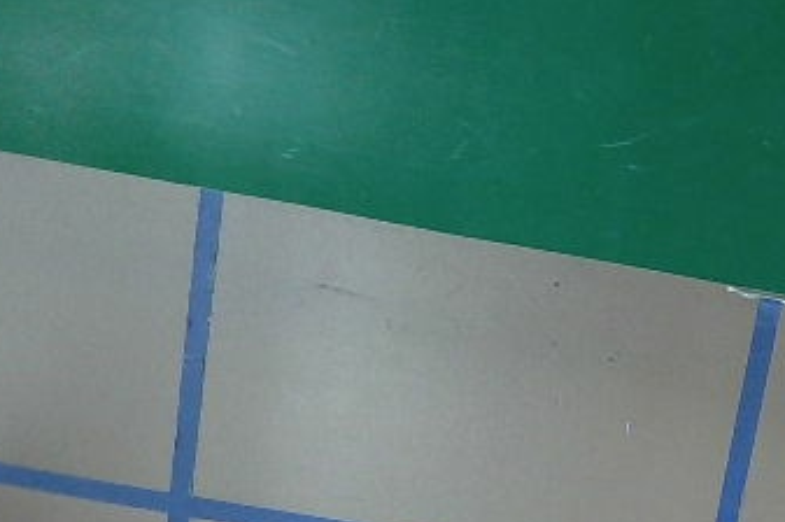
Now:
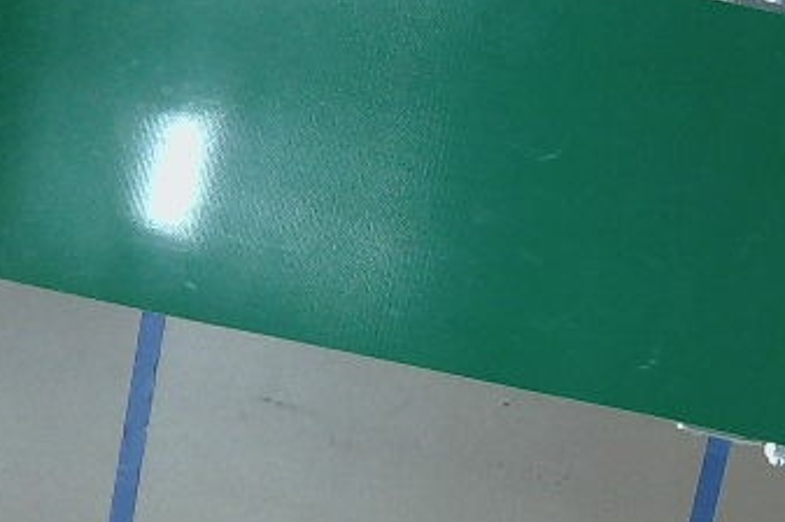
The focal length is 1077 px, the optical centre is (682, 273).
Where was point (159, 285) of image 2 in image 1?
[218, 161]
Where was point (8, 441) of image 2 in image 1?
[76, 334]
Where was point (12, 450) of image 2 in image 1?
[81, 343]
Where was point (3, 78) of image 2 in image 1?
out of view
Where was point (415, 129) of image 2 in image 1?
out of view
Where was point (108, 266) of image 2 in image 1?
[167, 146]
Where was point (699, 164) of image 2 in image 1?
[744, 23]
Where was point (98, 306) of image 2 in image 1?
[157, 199]
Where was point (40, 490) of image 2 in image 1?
[110, 381]
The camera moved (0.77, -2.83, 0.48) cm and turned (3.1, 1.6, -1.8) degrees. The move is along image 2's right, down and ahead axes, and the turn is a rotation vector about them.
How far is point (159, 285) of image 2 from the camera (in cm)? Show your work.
Same point in image 1: (218, 161)
Lens distortion: small
With the camera's turn undone = (218, 161) rotated by (-3.1, -1.6, 1.8) degrees = (187, 204)
Disparity in y = 204 − 285 = -81 px
Pixels from centre = 204 − 273 = -69 px
Depth = (focal length × move down − pixels from centre × move ahead) ÷ disparity = (1077 × (-2.83) − (-69) × 0.48) ÷ (-81) = (-3047.91 − (-33.12)) ÷ (-81) = -3014.79 ÷ (-81) = 37.2 cm
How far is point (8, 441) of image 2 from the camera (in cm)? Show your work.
Same point in image 1: (76, 334)
Lens distortion: small
With the camera's turn undone = (76, 334) rotated by (-3.1, -1.6, 1.8) degrees = (31, 374)
Disparity in y = 374 − 441 = -67 px
Pixels from centre = 374 − 273 = 101 px
Depth = (focal length × move down − pixels from centre × move ahead) ÷ disparity = (1077 × (-2.83) − 101 × 0.48) ÷ (-67) = (-3047.91 − 48.48) ÷ (-67) = -3096.39 ÷ (-67) = 46.2 cm
